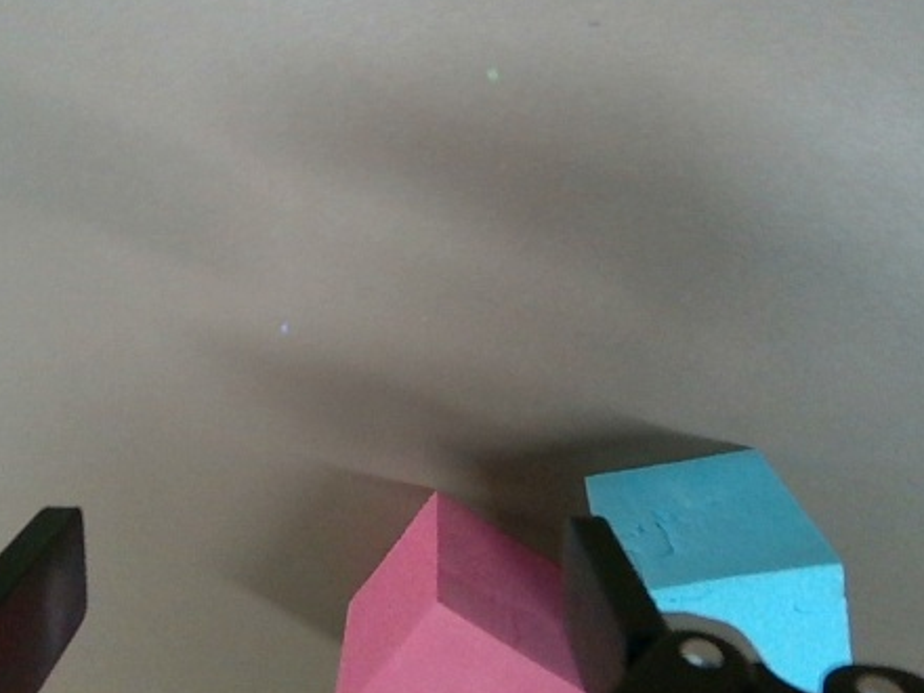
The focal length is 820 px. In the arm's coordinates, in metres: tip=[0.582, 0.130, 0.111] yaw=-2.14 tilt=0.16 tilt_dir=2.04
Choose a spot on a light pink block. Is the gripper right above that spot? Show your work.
Light pink block: at (456, 652)
Where the gripper would land: (373, 356)
Gap right in the image ≈ 0.029 m
Gap up in the image ≈ -0.071 m
Image right, in the arm's axes = (cos(yaw), sin(yaw)) = (cos(-2.14), sin(-2.14)) = (-0.539, -0.842)
Image up, in the arm's axes = (-sin(yaw), cos(yaw)) = (0.842, -0.539)
Move = gap right × image right + gap up × image up = 0.029 × (-0.539, -0.842) + (-0.071) × (0.842, -0.539) = (-0.075, 0.014) m
Target = tip + move = (0.582, 0.130) + (-0.075, 0.014) = (0.507, 0.144) m
Distance to move = √((-0.075)² + 0.014²) = 0.076 m
Lined up (within 0.02 m)? 0.076 ≥ 0.02, so no
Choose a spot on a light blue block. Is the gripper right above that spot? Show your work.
Light blue block: at (721, 544)
Where the gripper would land: (373, 356)
Gap right in the image ≈ 0.104 m
Gap up in the image ≈ -0.040 m
Image right, in the arm's axes = (cos(yaw), sin(yaw)) = (cos(-2.14), sin(-2.14)) = (-0.539, -0.842)
Image up, in the arm's axes = (-sin(yaw), cos(yaw)) = (0.842, -0.539)
Move = gap right × image right + gap up × image up = 0.104 × (-0.539, -0.842) + (-0.040) × (0.842, -0.539) = (-0.090, -0.066) m
Target = tip + move = (0.582, 0.130) + (-0.090, -0.066) = (0.492, 0.064) m
Distance to move = √((-0.090)² + (-0.066)²) = 0.112 m
Lined up (within 0.02 m)? 0.112 ≥ 0.02, so no
